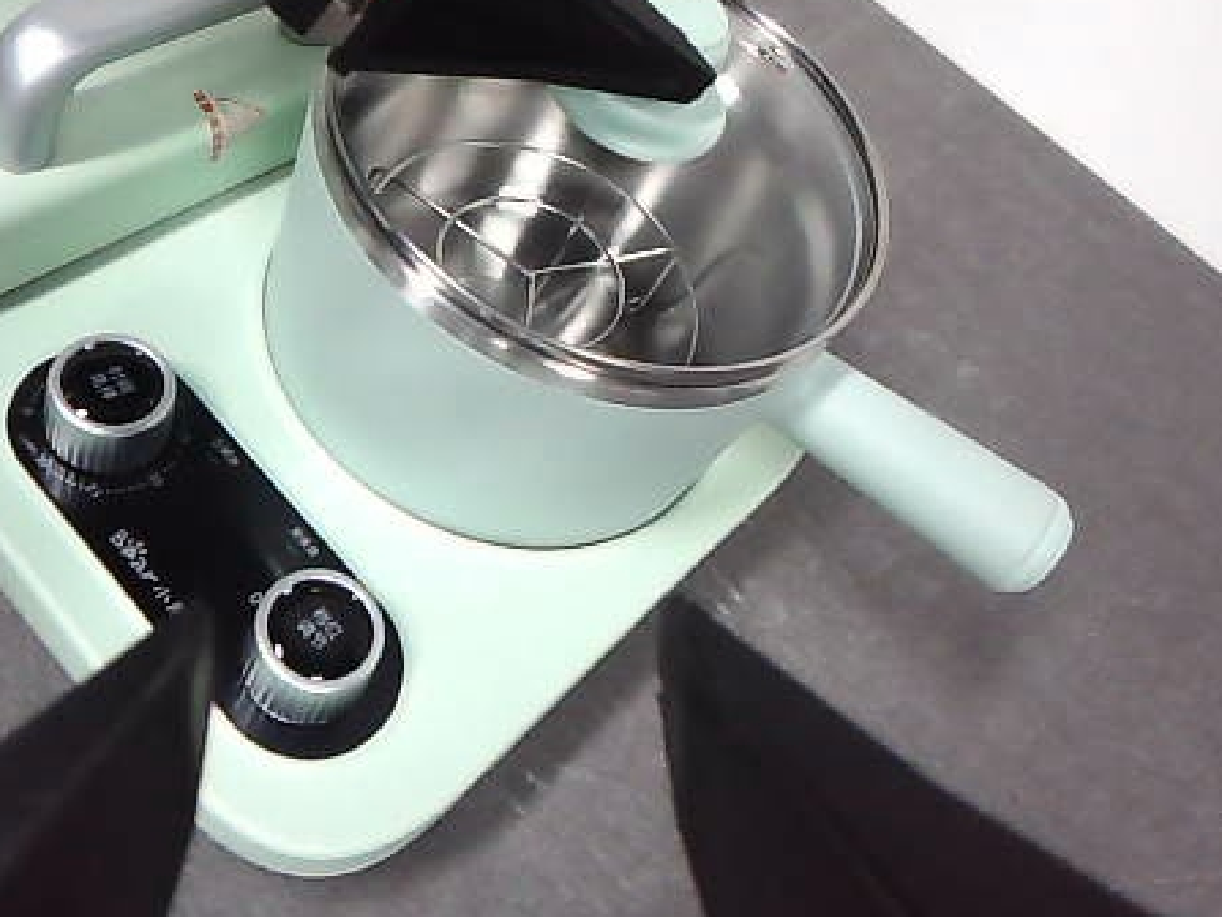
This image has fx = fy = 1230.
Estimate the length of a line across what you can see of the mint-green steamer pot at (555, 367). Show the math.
Physical size ≈ 15.4 cm
Edge pixels: (379, 493), (884, 217)
Size in pixels = √((884 − 379)² + (493 − 217)²) = 576 px
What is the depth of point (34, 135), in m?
0.327
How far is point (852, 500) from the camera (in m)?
0.473
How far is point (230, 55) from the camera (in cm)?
37.3
